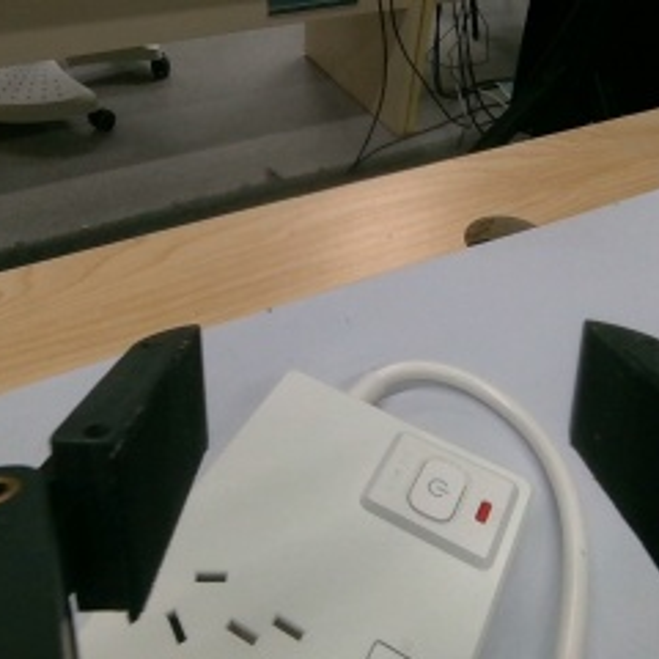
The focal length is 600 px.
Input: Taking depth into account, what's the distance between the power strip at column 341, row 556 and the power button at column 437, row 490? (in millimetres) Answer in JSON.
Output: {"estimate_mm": 33}
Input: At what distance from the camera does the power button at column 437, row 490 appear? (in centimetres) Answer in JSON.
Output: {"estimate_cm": 16.7}
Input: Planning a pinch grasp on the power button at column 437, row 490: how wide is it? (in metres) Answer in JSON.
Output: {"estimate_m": 0.012}
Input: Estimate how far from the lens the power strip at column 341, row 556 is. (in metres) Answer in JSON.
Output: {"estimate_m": 0.156}
